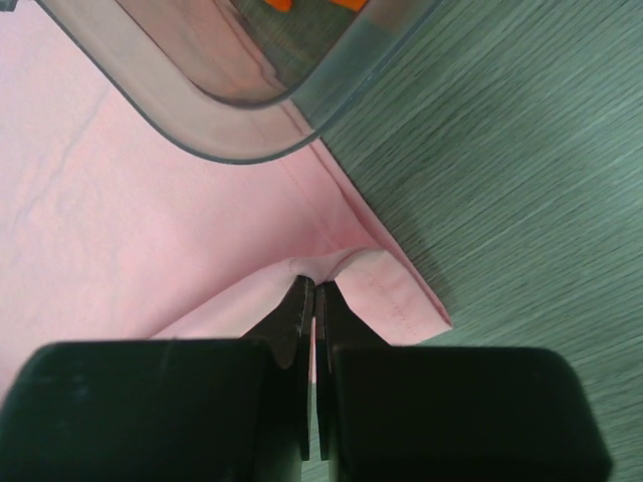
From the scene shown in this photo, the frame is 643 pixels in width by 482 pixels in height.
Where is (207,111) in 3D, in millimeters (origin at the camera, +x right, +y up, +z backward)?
(-33, 36, -111)

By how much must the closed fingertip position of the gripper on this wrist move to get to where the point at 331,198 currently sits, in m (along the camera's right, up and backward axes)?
(0.007, 0.039, -0.048)

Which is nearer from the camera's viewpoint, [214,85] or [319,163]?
[214,85]

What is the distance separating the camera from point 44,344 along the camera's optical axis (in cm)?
34.1

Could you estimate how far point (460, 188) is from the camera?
0.566 ft

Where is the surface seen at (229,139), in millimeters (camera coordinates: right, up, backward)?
(-26, 28, -107)

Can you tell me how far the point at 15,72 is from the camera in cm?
25.7

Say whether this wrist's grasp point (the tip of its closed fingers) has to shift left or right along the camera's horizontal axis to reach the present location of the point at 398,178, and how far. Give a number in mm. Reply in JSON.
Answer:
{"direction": "right", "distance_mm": 38}

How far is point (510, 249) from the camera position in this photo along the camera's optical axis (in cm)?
17.2

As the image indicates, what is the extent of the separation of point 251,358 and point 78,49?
0.27 m

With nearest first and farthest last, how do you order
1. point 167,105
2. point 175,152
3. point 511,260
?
point 167,105, point 511,260, point 175,152

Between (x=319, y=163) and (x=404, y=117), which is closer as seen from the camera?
(x=404, y=117)

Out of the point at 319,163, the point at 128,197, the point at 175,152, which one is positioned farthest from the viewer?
the point at 128,197

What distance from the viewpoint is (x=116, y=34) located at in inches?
4.45

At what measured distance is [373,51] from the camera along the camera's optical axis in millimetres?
91

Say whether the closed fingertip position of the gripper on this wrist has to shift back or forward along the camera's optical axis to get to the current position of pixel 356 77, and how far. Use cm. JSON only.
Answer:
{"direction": "back", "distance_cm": 5.6}

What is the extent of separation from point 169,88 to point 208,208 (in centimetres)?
12.0

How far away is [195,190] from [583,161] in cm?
19.1

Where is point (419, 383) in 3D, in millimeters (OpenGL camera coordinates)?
(8, -12, -33)

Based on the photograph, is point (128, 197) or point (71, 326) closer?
point (128, 197)

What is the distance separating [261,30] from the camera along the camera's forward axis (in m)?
0.19

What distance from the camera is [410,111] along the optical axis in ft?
0.56

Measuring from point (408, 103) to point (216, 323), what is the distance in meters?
0.17

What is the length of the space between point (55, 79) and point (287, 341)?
259 millimetres

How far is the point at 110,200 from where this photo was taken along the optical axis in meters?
0.26

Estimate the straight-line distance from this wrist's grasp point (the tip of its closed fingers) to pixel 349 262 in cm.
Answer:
4.6

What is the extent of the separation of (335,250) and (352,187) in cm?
3.4
